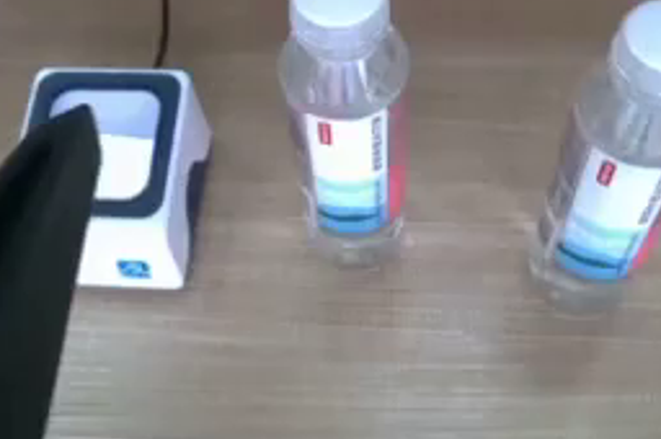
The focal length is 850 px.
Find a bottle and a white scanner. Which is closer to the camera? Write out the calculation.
Bottle: at (344, 63), depth ≈ 36.1 cm
White scanner: at (143, 99), depth ≈ 49.4 cm
Depths: 36.1 < 49.4
Answer: bottle
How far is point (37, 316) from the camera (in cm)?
10.6
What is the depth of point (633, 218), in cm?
36.9
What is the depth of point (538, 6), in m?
0.602
